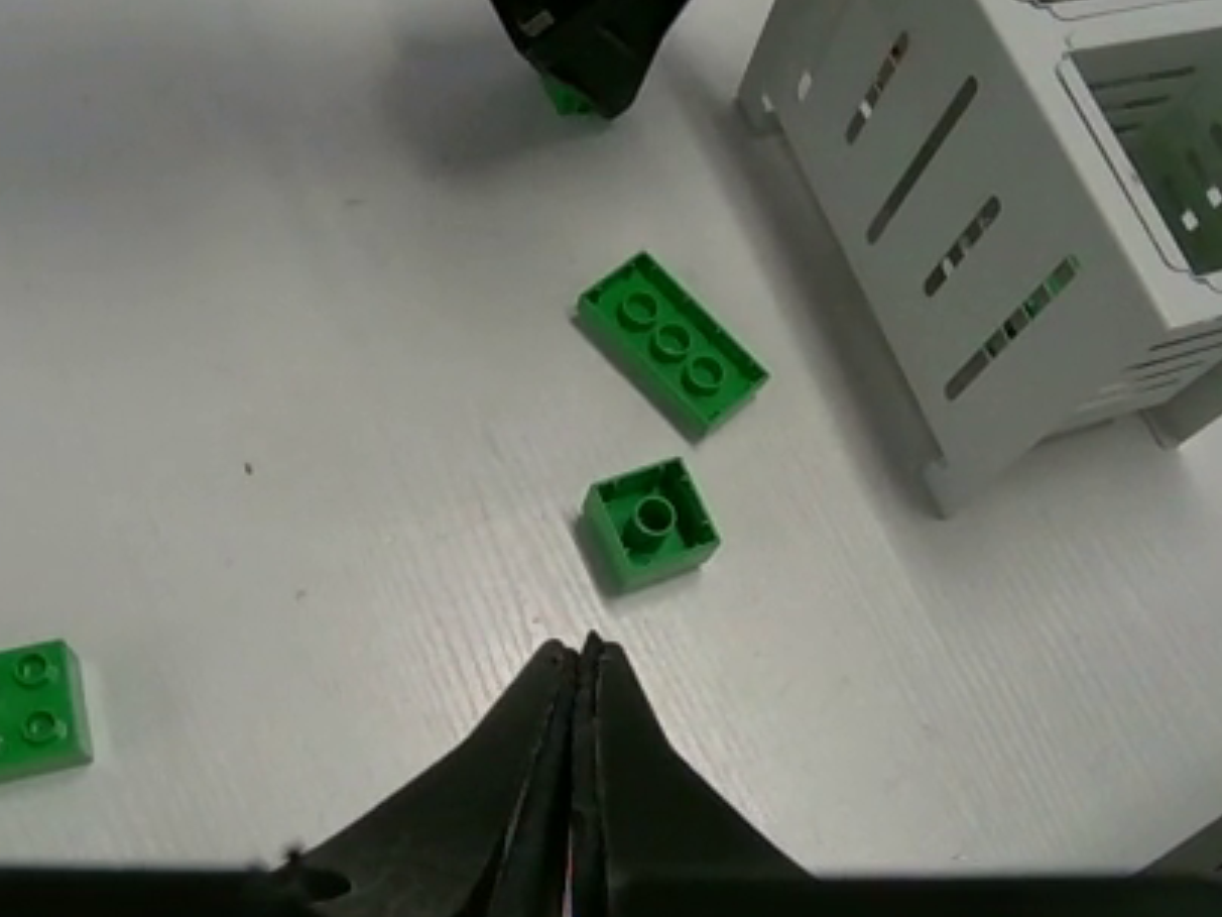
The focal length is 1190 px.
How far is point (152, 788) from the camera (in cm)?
33.2
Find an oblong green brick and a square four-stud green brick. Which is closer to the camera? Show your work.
Oblong green brick: at (676, 346), depth ≈ 41.1 cm
Square four-stud green brick: at (13, 712), depth ≈ 31.6 cm
Depths: 31.6 < 41.1
Answer: square four-stud green brick
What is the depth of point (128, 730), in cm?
33.6
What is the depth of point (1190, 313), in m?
0.30
